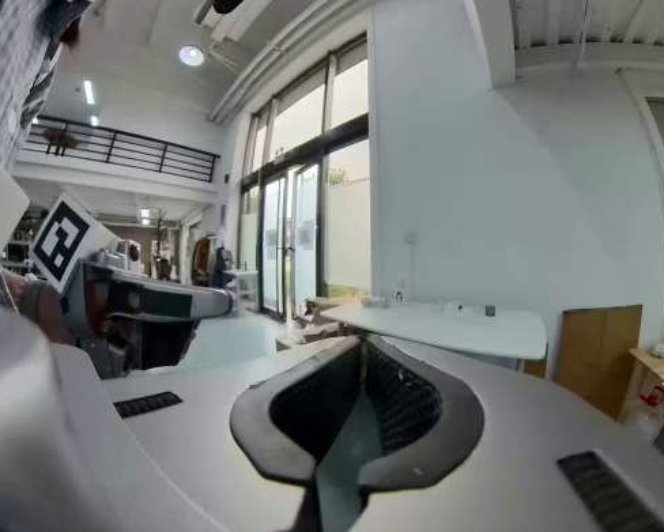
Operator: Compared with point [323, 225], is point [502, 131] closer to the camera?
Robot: yes
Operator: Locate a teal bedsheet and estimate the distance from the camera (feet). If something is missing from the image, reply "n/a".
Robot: n/a
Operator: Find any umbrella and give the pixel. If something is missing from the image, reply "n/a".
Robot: n/a
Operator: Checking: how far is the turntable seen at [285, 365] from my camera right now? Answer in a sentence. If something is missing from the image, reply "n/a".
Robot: n/a
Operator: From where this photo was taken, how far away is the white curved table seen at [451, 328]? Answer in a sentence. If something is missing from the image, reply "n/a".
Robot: The distance between the lens and the white curved table seen at [451, 328] is 2.8 feet.
